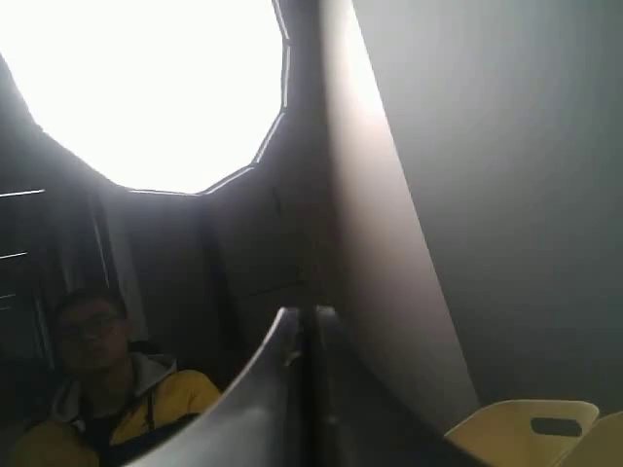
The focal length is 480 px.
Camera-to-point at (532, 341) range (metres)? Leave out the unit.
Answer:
1.17
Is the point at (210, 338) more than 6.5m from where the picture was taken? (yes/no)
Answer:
No.
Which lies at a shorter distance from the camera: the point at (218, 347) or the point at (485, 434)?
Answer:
point at (485, 434)
